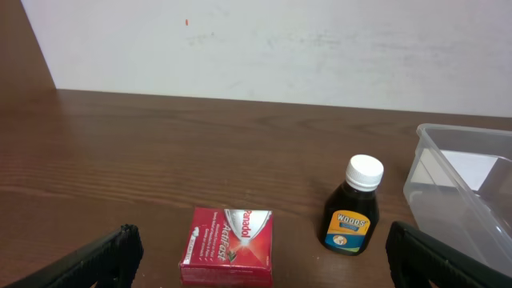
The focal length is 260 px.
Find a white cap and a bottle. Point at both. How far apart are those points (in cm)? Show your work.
White cap: pixel (365, 169), depth ≈ 22.9 cm
Bottle: pixel (350, 210), depth ≈ 24.6 cm
Gap in the image plane ≈ 4.2 cm
Depth gap = 24.6 - 22.9 = 1.7 cm
Straight-line distance = √(gap in the image plane² + depth gap²) = √(4.2² + 1.7²) = 4.5 cm
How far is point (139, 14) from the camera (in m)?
0.545
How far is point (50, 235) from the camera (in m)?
0.289
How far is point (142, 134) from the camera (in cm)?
47.8
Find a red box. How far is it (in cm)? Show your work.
Position in the image: (226, 259)
Edges: (187, 246), (270, 248)
Size in the image = √((270 - 187)² + (248 - 246)²) = 83 px
Physical size ≈ 8.0 cm
Depth = focal length · physical size / size in the image = 260 · 8.0 / 83 = 25.1 cm
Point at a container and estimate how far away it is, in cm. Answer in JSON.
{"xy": [458, 188], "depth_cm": 23.7}
